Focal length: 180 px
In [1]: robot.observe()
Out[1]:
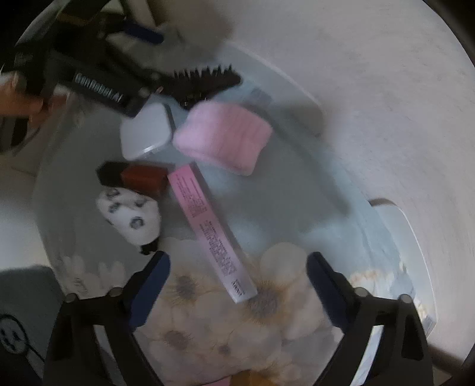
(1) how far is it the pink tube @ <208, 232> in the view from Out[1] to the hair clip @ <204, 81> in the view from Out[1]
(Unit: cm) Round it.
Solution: That's roughly 15 cm.
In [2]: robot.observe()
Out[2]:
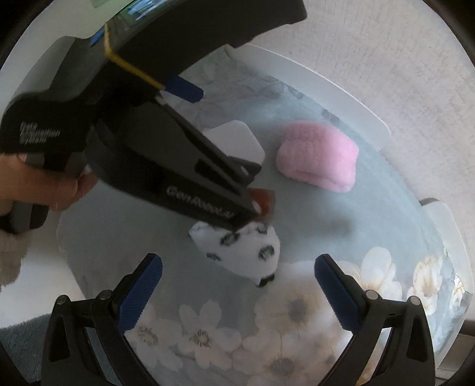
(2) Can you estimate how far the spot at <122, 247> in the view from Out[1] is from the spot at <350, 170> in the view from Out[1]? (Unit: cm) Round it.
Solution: roughly 24 cm
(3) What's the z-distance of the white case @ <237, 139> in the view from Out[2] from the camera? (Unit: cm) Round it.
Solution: About 17 cm from the camera.
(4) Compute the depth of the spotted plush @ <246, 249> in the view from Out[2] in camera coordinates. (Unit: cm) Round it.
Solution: Approximately 12 cm.
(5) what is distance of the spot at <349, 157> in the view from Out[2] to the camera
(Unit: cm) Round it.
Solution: Its depth is about 14 cm.
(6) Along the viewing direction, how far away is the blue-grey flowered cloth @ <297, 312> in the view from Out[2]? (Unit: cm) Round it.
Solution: Around 13 cm.
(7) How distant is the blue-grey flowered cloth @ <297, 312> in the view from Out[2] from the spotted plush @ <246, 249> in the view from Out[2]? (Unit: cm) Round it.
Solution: Looks like 8 cm.
